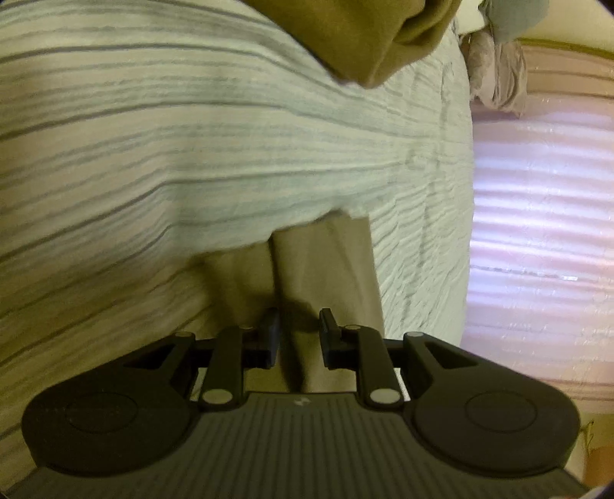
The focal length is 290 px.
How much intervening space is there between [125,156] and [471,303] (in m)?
2.05

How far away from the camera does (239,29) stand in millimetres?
88

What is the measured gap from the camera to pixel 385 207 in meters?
0.27

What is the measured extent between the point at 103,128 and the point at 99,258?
0.137 feet

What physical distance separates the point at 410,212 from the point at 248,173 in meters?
0.28

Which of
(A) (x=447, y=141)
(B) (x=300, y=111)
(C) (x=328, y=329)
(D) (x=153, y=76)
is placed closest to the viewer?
(D) (x=153, y=76)

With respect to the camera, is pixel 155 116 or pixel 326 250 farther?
pixel 326 250

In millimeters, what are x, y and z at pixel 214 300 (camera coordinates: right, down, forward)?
(-39, 25, 122)

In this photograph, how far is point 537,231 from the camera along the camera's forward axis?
1.29 meters

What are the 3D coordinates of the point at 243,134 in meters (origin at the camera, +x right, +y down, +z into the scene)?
(-0.025, -0.046, 0.113)

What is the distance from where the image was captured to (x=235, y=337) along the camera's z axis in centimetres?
9.2

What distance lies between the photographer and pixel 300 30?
0.332 feet

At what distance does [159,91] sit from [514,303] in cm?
206.3

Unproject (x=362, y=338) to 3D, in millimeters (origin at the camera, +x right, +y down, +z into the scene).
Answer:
(21, 32, 93)

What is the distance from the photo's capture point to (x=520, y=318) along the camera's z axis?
146.8 centimetres

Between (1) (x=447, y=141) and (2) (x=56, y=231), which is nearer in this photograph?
(2) (x=56, y=231)

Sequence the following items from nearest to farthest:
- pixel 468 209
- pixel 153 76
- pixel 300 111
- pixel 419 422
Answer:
pixel 419 422 → pixel 153 76 → pixel 300 111 → pixel 468 209

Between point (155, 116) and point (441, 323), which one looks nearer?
point (155, 116)

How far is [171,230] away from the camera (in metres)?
0.10

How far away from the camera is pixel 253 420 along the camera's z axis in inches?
2.05

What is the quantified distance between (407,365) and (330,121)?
0.14 metres

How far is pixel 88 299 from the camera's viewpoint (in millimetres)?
75

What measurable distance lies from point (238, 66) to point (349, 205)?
0.421 ft
